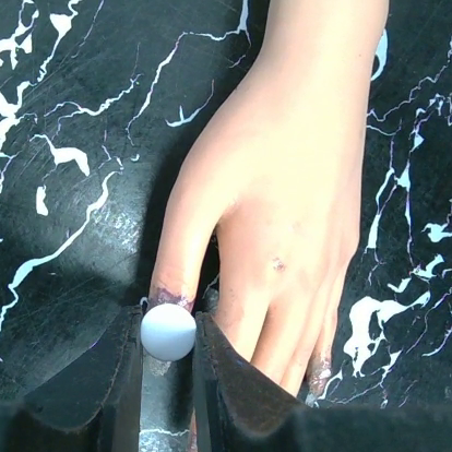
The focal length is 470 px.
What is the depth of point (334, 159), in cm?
17.4
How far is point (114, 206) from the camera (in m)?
0.190
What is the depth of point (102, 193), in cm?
18.8
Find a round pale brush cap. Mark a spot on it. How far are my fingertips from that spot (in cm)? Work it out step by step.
Where the fingertips would meet: at (167, 322), depth: about 14.9 cm
Round pale brush cap: at (168, 332), depth: about 12.9 cm
Forward = object depth - fingertip depth = 12.9 - 14.9 = -2.0 cm
Right of the fingertips: about 0.1 cm
Down from the fingertips: about 0.0 cm
Distance = sqrt(forward^2 + right^2 + down^2) = sqrt((-2.0)^2 + 0.1^2 + 0.0^2) = 2.0 cm
